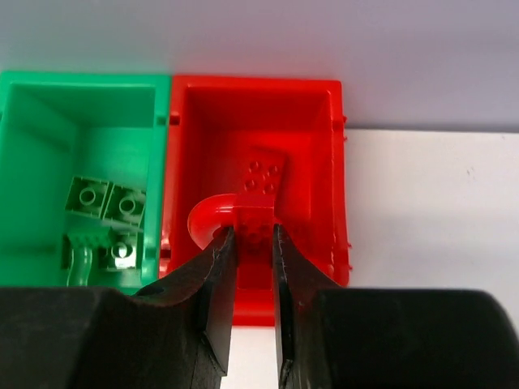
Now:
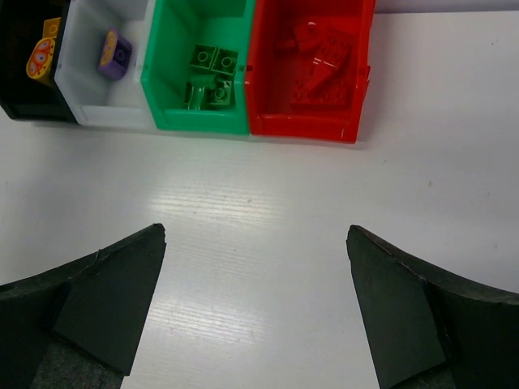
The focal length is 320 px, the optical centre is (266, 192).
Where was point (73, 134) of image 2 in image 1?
out of view
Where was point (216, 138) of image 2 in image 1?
hidden
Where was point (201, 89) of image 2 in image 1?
[88, 252]
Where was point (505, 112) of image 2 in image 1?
[495, 261]
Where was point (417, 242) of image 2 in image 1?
out of view
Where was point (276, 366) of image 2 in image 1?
out of view
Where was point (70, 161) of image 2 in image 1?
out of view
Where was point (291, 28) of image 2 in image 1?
[221, 151]
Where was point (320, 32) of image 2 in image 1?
[264, 161]
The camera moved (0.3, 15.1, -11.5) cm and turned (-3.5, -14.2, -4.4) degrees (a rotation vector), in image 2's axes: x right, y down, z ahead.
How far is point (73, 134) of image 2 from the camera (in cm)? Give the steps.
Match in image 1: out of view, so can't triangulate
Estimated depth ≈ 46.3 cm
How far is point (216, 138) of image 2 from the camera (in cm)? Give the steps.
Match in image 1: hidden, so can't triangulate
Estimated depth ≈ 41.2 cm
